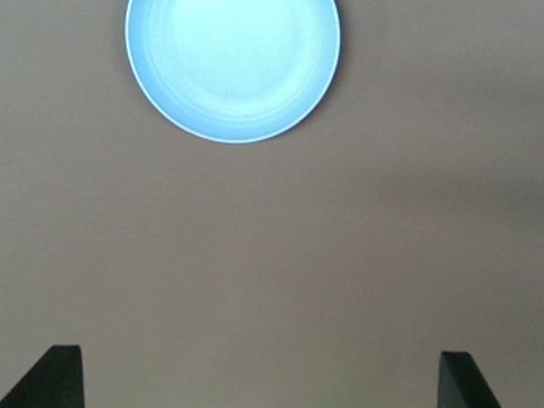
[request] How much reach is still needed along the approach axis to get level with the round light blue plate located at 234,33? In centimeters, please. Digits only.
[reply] 42.2
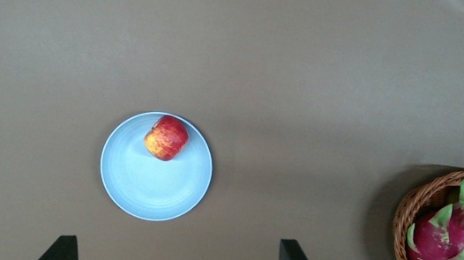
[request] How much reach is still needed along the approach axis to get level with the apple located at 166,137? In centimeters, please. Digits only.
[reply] 39.3
